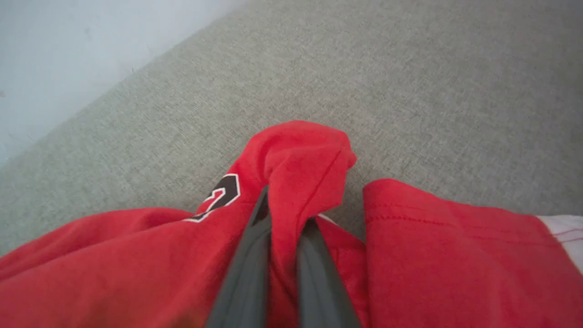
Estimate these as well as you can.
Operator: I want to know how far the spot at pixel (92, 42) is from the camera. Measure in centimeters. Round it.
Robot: About 25 cm.
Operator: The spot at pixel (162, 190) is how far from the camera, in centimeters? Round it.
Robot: About 12 cm.
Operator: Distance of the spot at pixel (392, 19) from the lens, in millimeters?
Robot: About 188 mm.
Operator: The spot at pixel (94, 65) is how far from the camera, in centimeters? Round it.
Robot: About 26 cm.
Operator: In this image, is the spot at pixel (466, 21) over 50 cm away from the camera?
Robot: No.
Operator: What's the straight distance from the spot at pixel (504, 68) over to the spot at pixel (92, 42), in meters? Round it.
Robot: About 0.41 m.
